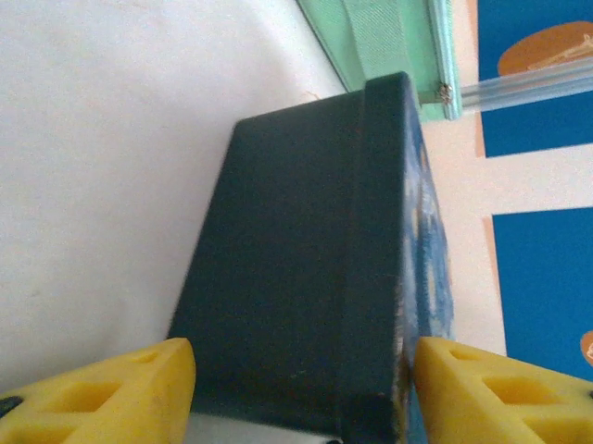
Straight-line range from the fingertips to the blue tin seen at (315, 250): 3.1cm.
